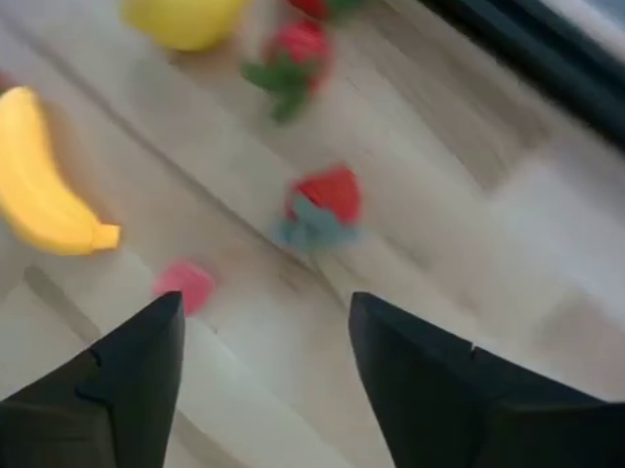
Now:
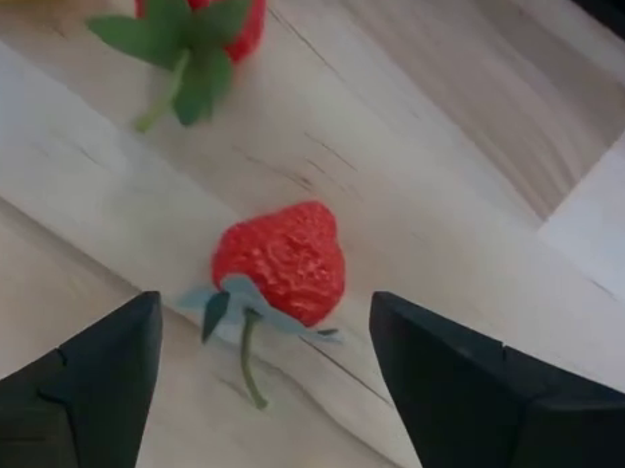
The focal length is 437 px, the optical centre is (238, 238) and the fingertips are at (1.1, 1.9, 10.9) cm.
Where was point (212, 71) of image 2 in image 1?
[297, 97]
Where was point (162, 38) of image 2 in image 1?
[276, 75]
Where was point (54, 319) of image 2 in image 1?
[188, 231]
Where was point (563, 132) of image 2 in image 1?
[500, 139]
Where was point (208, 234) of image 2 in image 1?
[284, 185]
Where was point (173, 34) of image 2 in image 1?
[282, 73]
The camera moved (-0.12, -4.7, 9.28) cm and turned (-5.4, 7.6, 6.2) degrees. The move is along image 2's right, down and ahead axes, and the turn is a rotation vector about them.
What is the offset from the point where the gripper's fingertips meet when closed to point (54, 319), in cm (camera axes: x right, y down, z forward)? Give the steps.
Match in image 1: (188, 231)
Lens distortion: small
Without the rotation = (188, 231) rotated by (5.4, -7.6, -6.2) degrees = (125, 198)
Parallax in y = 198 − 319 = -121 px
Pixels from centre = 198 − 238 = -40 px
Depth = (focal length × move down − pixels from centre × move ahead) ÷ parallax = (437 × (-4.7) − (-40) × 9.28) ÷ (-121) = (-2053.9 − (-371.2)) ÷ (-121) = -1682.7 ÷ (-121) = 13.9 cm
Right of the camera = (x − centre x) × depth ÷ focal length = (54 − 238) × 13.9 ÷ 437 = -5.9 cm
Down from the camera = (y − centre y) × depth ÷ focal length = (319 − 238) × 13.9 ÷ 437 = 2.6 cm
From the fingertips = (right, down, depth) − fingertips = (-5.9, 2.6, 13.9) − (1.1, 1.9, 10.9) = (-7.0, 0.7, 3.0) cm
Between the fingers? no
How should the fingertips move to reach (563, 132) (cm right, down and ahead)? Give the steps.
Match in image 1: (500, 139)
Lens distortion: small
Without the rotation = (500, 139) rotated by (5.4, -7.6, -6.2) degrees = (419, 79)
Parallax in x = 419 − 563 = -144 px
Pixels from centre = 419 − 238 = 181 px
Depth = (focal length × move right − pixels from centre × move ahead) ÷ parallax = (437 × (-0.12) − 181 × 9.28) ÷ (-144) = (-52.44 − 1679.68) ÷ (-144) = -1732.12 ÷ (-144) = 12.0 cm
Right of the camera ≈ 9.1 cm
Down from the camera ≈ -3.0 cm
From the fingertips = (right, down, depth) − fingertips = (9.1, -3.0, 12.0) − (1.1, 1.9, 10.9) = (8.0, -4.9, 1.1) cm
Between the fingers? no
